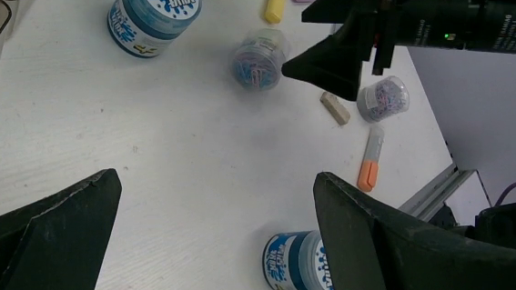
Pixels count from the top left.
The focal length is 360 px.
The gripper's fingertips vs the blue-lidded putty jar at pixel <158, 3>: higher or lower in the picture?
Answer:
The gripper's fingertips are lower in the picture.
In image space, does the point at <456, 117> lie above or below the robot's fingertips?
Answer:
The point at <456, 117> appears above the robot's fingertips in the image.
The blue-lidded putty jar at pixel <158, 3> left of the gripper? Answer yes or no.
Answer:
yes
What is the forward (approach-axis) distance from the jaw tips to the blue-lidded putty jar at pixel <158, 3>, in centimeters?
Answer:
About 19.4 cm along the axis.
